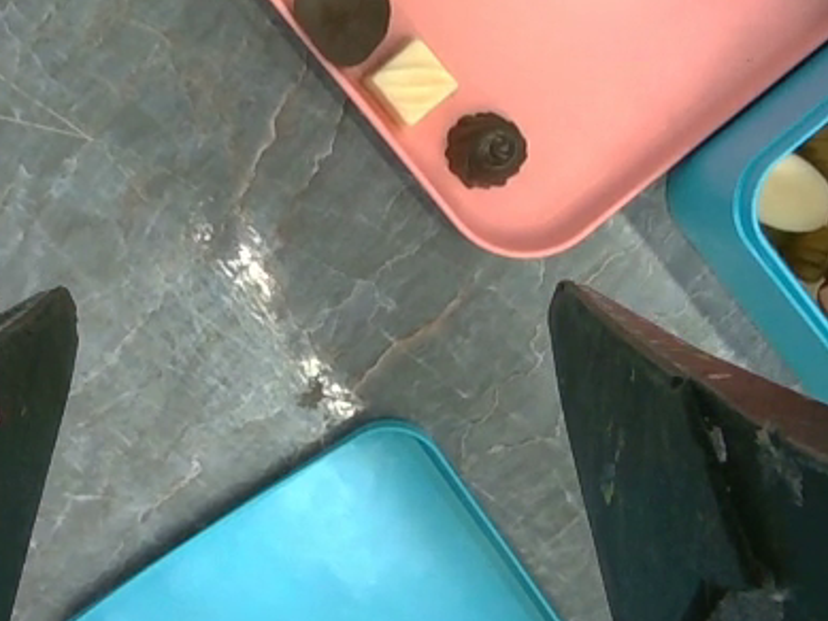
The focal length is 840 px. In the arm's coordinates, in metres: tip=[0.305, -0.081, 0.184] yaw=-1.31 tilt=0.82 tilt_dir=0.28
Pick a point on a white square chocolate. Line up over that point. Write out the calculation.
White square chocolate: pixel (409, 81)
Going straight down, the gripper lands at: (328, 223)
Error right in the picture ~ 0.029 m
Error up in the picture ~ 0.052 m
Picture right, in the arm's axes = (cos(yaw), sin(yaw)) = (cos(-1.31), sin(-1.31)) = (0.258, -0.966)
Picture up, in the arm's axes = (-sin(yaw), cos(yaw)) = (0.966, 0.258)
Move = error right * picture right + error up * picture up = 0.029 * (0.258, -0.966) + 0.052 * (0.966, 0.258) = (0.058, -0.015) m
Goal = tip + move = (0.305, -0.081) + (0.058, -0.015) = (0.363, -0.096) m
Distance to move = sqrt(0.058**2 + (-0.015)**2) = 0.060 m
Lined up to begin with (within 0.02 m)? 0.060 >= 0.02, so no
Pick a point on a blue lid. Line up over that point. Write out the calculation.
Blue lid: pixel (362, 585)
Going straight down, the gripper lands at: (328, 223)
Error right in the picture ~ 0.013 m
Error up in the picture ~ -0.146 m
Picture right, in the arm's axes = (cos(yaw), sin(yaw)) = (cos(-1.31), sin(-1.31)) = (0.258, -0.966)
Picture up, in the arm's axes = (-sin(yaw), cos(yaw)) = (0.966, 0.258)
Move = error right * picture right + error up * picture up = 0.013 * (0.258, -0.966) + (-0.146) * (0.966, 0.258) = (-0.138, -0.050) m
Goal = tip + move = (0.305, -0.081) + (-0.138, -0.050) = (0.167, -0.131) m
Distance to move = sqrt((-0.138)**2 + (-0.050)**2) = 0.147 m
Lined up to begin with (within 0.02 m)? 0.147 >= 0.02, so no
